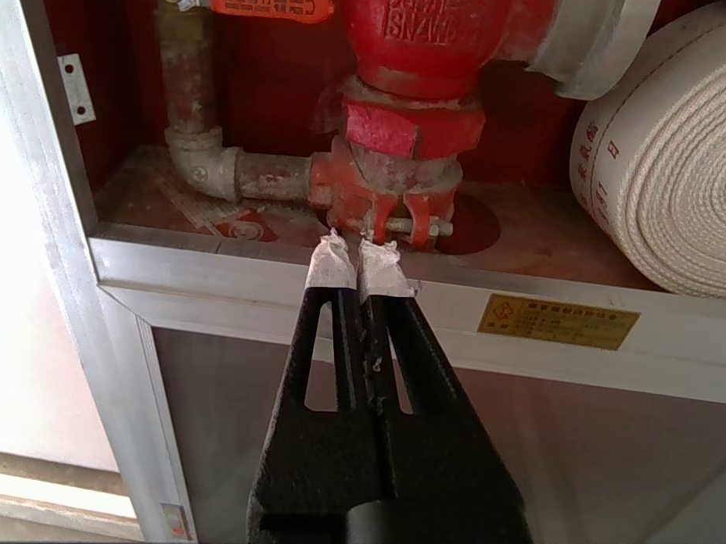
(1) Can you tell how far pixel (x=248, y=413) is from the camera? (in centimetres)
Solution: ~43.8 cm
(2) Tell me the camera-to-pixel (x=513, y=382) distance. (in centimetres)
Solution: ~38.2 cm
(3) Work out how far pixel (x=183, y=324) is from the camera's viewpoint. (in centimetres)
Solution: ~36.8 cm
